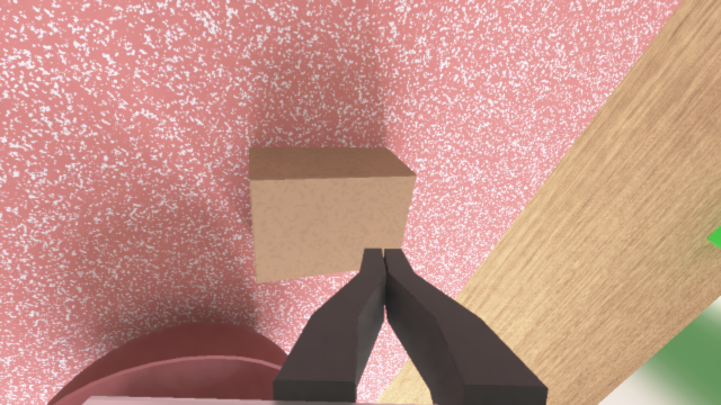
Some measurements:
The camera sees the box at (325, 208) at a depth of 0.183 m.
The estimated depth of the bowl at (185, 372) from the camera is 0.278 m.
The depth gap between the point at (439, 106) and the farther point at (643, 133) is 1.273 m.
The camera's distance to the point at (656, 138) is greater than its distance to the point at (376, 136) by 1.326 m.
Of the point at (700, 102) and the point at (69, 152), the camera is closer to the point at (69, 152).
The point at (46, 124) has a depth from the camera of 0.165 m.
